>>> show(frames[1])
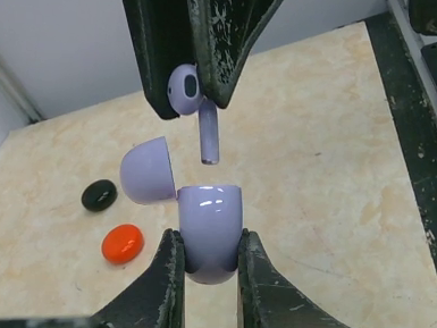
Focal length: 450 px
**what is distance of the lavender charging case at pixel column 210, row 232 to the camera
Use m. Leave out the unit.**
0.130

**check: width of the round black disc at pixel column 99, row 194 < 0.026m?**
Nope

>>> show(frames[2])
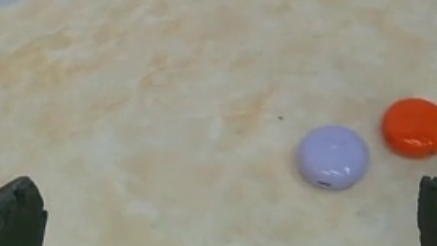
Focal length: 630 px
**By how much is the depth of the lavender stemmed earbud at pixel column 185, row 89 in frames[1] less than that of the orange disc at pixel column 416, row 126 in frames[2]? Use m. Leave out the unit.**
0.319

